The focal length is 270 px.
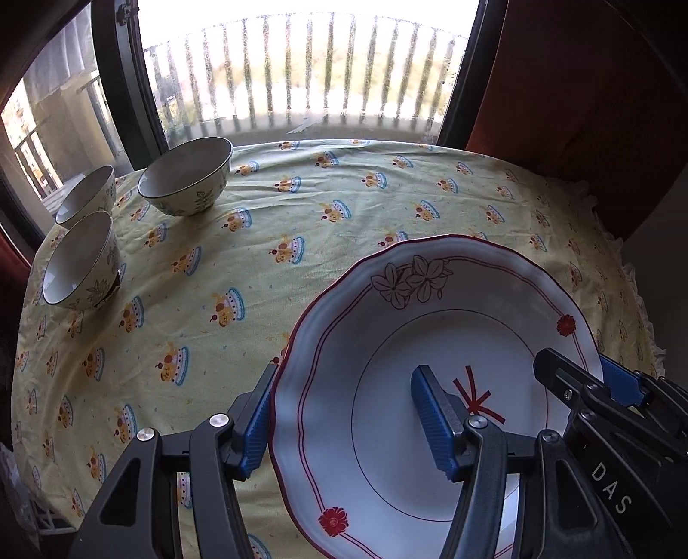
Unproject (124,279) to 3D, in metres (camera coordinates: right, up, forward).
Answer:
(-0.266, 0.025, 0.234)

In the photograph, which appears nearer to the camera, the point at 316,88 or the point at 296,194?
the point at 296,194

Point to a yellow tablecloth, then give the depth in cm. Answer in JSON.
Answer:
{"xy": [323, 207], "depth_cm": 30.3}

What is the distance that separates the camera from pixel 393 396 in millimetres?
114

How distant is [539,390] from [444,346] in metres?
0.06

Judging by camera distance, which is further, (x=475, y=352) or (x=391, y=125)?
(x=391, y=125)

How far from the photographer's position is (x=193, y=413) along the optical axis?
184 millimetres

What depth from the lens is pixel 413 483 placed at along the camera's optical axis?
3.79 inches

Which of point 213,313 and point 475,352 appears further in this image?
point 213,313

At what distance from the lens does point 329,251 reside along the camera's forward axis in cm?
27.0

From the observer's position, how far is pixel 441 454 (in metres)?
0.07

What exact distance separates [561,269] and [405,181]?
267 mm

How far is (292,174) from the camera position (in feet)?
1.09

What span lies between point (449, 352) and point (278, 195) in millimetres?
280

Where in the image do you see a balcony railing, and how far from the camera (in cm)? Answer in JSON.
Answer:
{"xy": [301, 86], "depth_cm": 46.2}

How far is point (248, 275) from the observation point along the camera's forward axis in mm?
251

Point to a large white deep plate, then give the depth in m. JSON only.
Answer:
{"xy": [430, 310], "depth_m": 0.126}

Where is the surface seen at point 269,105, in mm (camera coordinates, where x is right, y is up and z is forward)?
(-183, 465, 487)

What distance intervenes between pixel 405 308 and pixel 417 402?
0.143ft

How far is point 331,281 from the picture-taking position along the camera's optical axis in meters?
0.25
